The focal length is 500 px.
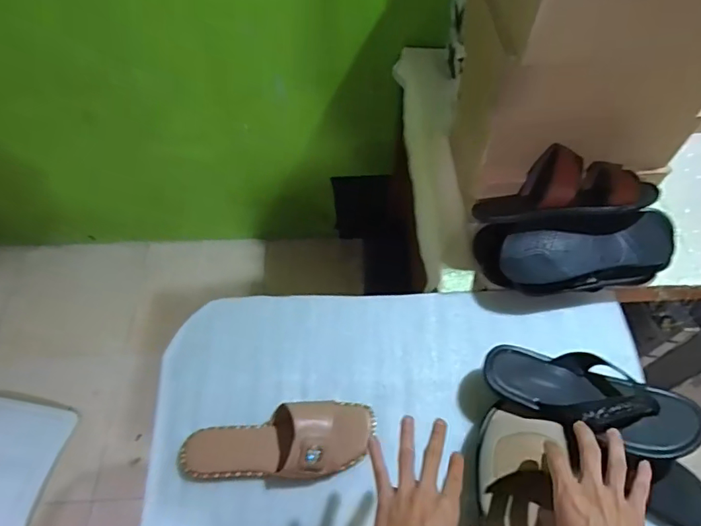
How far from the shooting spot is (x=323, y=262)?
5.973ft

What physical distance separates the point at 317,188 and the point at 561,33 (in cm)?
108.5

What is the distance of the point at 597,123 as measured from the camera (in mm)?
709

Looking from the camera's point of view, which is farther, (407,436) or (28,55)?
(28,55)

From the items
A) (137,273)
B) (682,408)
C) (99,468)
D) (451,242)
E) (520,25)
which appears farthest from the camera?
(137,273)

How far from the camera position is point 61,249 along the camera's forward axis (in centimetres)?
168.3

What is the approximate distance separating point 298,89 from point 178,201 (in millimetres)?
967

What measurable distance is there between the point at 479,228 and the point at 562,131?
219mm

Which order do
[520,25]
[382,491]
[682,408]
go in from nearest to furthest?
[382,491]
[520,25]
[682,408]

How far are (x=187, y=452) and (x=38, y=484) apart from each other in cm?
99.8

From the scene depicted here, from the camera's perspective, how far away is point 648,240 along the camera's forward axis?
75.0 cm

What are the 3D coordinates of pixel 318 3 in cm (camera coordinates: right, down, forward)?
(-6.9, -56.0, 108.1)

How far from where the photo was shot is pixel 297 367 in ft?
2.378

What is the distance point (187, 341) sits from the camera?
71.7cm

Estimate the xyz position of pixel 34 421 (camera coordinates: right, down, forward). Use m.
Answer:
(-0.855, 0.431, 1.387)

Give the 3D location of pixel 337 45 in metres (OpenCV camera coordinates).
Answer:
(-0.029, -0.503, 1.157)

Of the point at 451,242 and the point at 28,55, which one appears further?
the point at 28,55

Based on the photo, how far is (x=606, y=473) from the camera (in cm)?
45.9

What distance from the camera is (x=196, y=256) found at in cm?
185.6

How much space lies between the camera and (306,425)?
618 millimetres

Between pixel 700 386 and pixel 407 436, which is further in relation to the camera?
pixel 700 386

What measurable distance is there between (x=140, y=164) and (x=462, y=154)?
1480mm

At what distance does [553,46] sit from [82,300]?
1576 mm
